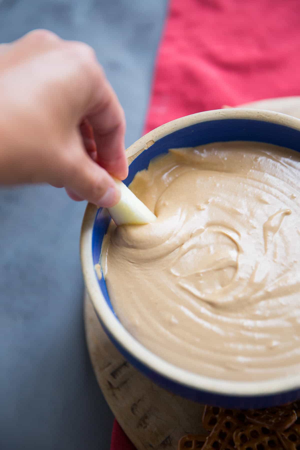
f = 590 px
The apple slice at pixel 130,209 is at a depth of 38.1 centimeters.
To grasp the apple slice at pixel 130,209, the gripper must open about 2.2 centimeters.
